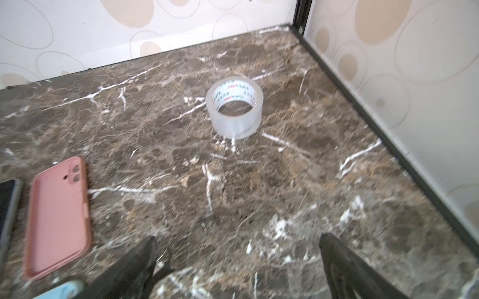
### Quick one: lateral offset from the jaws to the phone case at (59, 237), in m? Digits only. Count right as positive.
-0.24

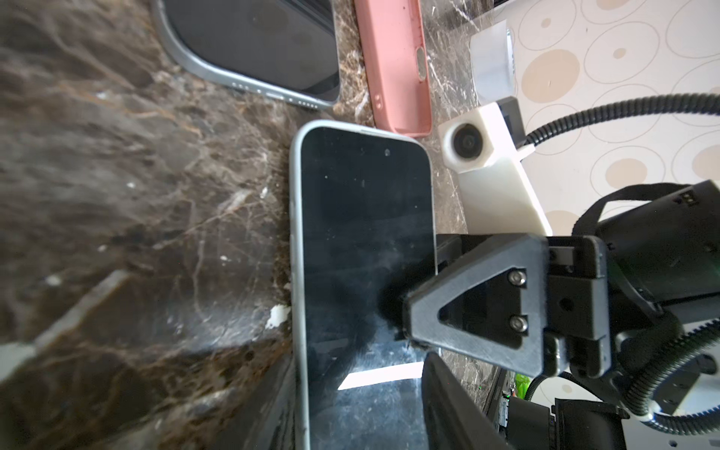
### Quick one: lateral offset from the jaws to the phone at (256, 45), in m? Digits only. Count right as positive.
-0.03

